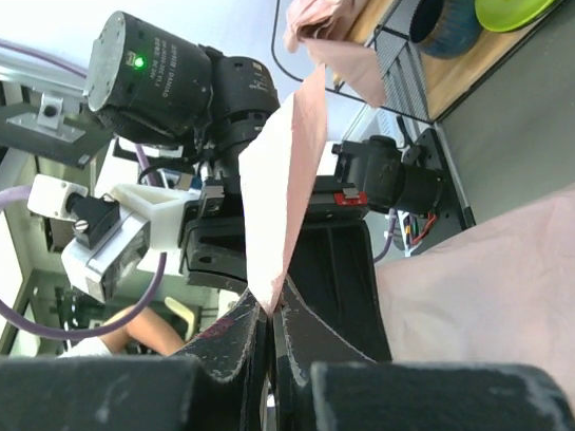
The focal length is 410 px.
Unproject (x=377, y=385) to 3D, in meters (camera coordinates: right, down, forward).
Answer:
(0.007, 0.013, 0.032)

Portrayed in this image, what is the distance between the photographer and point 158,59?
21.9cm

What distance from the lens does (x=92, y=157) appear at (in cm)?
76.1

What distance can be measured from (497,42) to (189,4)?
0.45 metres

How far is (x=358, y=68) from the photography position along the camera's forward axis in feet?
1.62

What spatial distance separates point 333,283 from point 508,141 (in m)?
0.34

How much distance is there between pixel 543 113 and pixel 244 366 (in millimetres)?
455

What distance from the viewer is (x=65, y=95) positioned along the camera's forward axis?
767mm

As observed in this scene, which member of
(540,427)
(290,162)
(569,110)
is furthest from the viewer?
(569,110)

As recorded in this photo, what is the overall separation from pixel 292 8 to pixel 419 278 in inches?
16.81

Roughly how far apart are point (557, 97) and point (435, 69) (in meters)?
0.22

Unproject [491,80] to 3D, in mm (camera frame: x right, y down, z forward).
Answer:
(245, -162, 498)

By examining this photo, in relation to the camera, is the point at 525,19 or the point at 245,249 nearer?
the point at 245,249

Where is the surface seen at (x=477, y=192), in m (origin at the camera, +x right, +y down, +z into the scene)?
(0.222, -0.027, 0.485)

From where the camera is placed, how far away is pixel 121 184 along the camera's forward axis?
0.21 meters

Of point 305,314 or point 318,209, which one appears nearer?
point 305,314

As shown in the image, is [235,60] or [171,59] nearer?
[171,59]

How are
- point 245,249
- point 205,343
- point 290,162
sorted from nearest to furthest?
point 205,343 → point 290,162 → point 245,249

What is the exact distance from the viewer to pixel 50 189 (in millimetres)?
188

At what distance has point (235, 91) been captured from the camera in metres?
0.26

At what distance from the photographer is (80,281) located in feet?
0.65

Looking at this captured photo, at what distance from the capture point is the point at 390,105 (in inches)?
28.20

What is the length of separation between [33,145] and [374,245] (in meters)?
0.61
